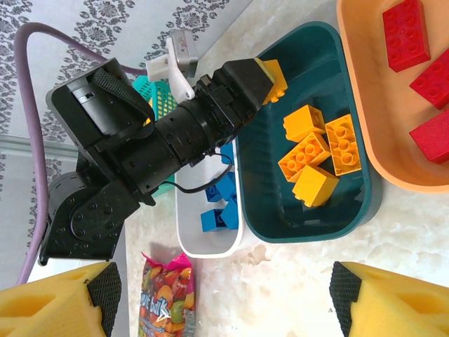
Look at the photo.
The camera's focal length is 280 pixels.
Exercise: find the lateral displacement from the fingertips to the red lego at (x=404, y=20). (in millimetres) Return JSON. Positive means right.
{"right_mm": 181}

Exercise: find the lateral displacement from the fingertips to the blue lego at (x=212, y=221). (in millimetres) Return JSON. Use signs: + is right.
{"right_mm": -19}

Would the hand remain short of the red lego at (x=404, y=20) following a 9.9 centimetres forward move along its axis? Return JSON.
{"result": true}

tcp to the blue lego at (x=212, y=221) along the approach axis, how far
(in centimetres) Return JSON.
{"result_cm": 30.7}

